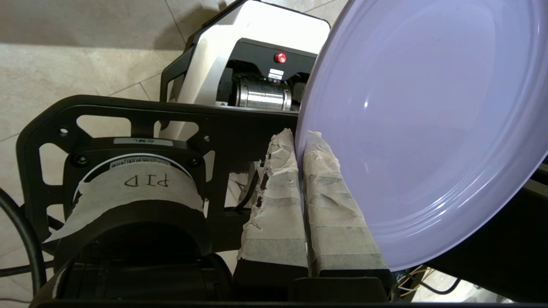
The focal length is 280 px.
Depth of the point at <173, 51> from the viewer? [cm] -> 85.9 cm.
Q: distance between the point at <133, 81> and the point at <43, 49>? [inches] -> 8.7 in.
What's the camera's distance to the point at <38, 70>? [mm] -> 744 mm.
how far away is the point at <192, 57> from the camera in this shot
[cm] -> 67.5 cm.
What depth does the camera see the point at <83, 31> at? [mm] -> 746 mm.
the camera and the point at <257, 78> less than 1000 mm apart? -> Yes.
